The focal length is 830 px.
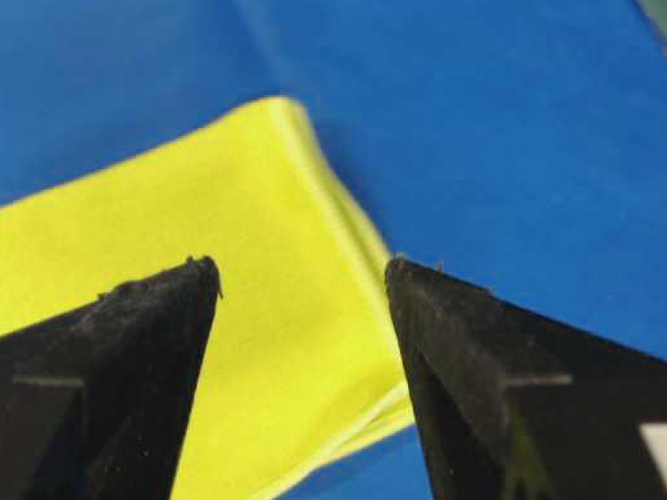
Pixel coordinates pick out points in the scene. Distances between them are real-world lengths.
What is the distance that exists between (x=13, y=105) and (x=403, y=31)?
6.97 inches

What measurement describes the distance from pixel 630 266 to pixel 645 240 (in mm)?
14

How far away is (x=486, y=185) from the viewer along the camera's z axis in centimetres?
35.1

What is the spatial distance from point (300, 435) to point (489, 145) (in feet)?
0.482

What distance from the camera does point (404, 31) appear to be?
380 millimetres

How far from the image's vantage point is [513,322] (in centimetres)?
11.2

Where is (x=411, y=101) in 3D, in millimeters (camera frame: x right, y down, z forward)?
(34, -65, 366)

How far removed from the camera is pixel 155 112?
1.191 feet

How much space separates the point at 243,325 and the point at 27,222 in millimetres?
97

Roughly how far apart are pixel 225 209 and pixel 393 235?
0.070 m

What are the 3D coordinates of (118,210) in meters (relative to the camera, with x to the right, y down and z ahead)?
(-0.088, -0.016, 0.339)

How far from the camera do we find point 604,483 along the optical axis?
0.259 ft

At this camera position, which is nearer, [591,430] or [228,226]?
[591,430]

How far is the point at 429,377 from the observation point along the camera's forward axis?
0.132m

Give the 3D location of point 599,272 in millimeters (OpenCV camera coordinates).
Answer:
(107, 9, 337)

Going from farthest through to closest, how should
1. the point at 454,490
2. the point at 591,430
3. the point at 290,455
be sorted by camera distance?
the point at 290,455 > the point at 454,490 > the point at 591,430

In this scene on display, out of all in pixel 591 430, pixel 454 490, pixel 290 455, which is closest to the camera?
pixel 591 430

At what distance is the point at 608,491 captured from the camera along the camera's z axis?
0.259 feet

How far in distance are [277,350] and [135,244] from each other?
7.2 centimetres

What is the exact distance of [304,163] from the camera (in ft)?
1.121

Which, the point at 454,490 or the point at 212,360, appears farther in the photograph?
the point at 212,360

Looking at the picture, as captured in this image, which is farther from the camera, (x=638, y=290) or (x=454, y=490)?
(x=638, y=290)

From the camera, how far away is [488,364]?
0.099m
